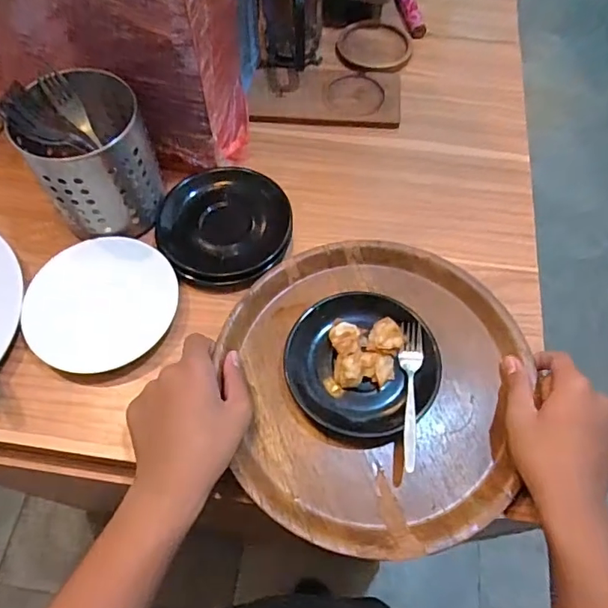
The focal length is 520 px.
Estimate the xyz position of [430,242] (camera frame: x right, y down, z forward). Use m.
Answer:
(0.146, -0.070, 0.594)

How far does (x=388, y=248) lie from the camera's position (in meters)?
0.540

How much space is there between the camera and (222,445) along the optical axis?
0.413 meters

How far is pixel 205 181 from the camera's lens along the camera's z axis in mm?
554

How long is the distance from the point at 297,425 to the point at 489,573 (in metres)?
1.061

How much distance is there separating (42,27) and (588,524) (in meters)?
0.635

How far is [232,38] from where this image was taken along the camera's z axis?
567 mm

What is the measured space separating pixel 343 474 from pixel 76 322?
0.292 meters

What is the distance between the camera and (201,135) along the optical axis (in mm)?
556

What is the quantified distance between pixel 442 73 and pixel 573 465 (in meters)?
0.509

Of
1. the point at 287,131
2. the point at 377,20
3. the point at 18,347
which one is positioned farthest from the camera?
the point at 377,20

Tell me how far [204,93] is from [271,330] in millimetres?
246

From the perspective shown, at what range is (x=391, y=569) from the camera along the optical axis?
1.277 m

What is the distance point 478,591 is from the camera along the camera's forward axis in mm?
1250

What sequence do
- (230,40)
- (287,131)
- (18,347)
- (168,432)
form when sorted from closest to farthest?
(168,432) < (18,347) < (230,40) < (287,131)

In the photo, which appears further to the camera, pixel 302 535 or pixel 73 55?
pixel 73 55

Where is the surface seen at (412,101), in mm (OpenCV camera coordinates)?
(137, -257, 654)

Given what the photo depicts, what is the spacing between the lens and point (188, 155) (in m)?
0.573

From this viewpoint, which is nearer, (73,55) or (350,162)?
(73,55)

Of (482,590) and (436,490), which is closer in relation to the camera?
(436,490)

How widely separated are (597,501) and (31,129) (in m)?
0.582

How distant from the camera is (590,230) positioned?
1.809m

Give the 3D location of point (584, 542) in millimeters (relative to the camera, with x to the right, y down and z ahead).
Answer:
(202, 172, 373)
